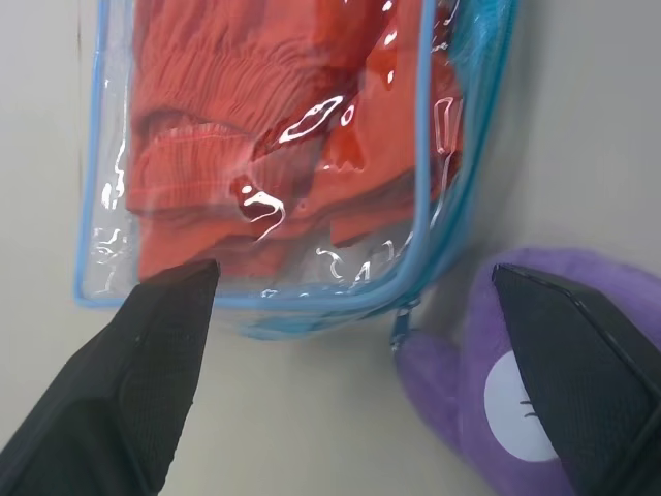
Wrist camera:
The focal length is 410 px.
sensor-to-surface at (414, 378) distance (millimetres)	127
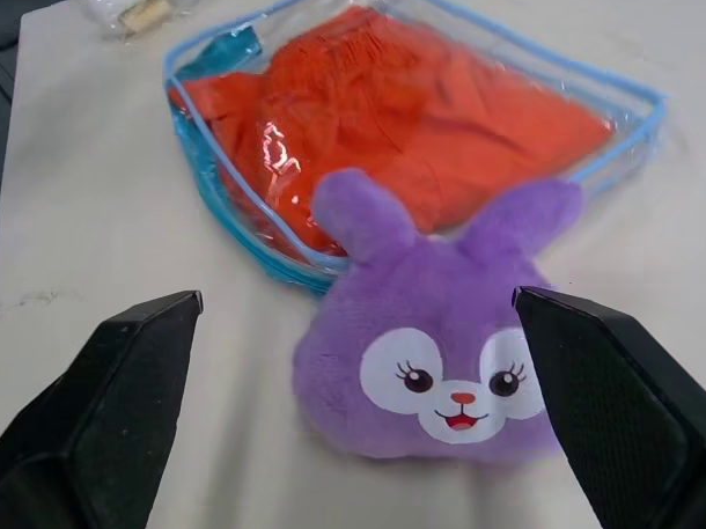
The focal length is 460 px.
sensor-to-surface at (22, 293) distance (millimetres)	243
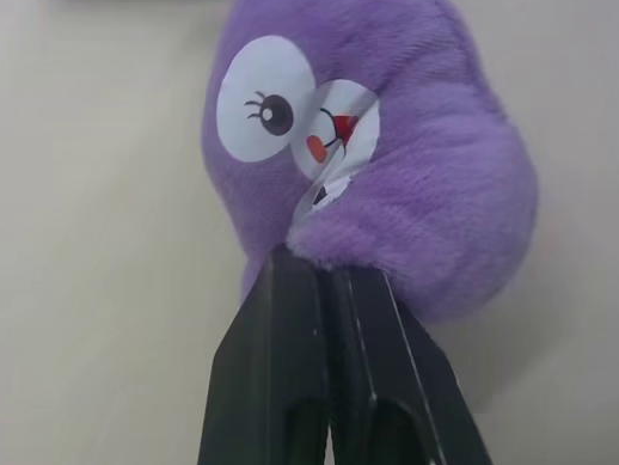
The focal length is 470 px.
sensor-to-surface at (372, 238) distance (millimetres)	81
